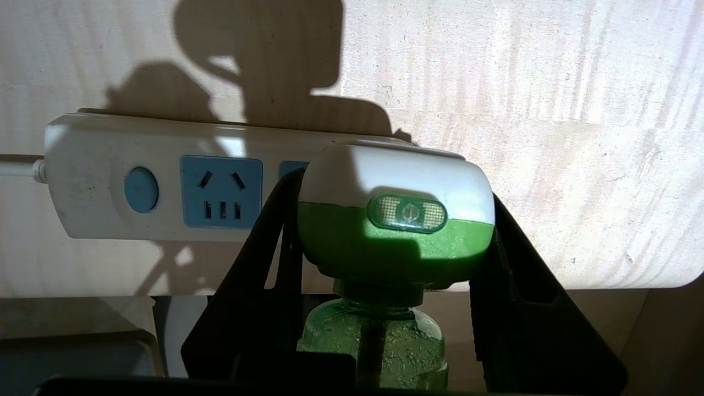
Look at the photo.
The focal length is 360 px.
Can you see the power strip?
Yep

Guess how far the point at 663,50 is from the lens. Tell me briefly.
Somewhere near 196mm.

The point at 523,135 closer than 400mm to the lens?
Yep

